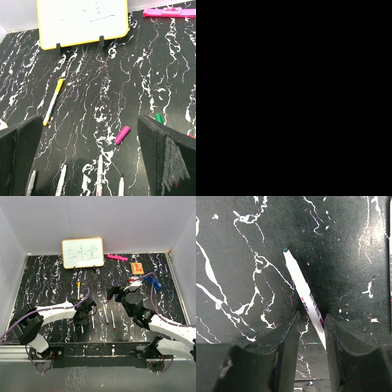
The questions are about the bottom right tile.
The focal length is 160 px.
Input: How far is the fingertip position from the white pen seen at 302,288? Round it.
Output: 4 centimetres
